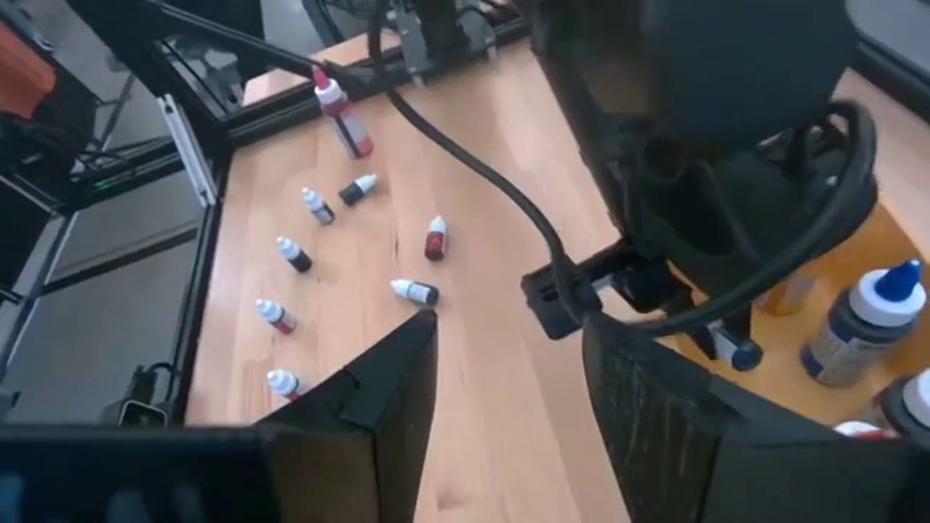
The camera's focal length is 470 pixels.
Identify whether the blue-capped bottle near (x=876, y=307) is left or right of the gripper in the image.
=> Right.
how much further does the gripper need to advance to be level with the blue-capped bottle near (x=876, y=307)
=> 0.120m.
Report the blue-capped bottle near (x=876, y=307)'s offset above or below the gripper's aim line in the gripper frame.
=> Down 0.051m.
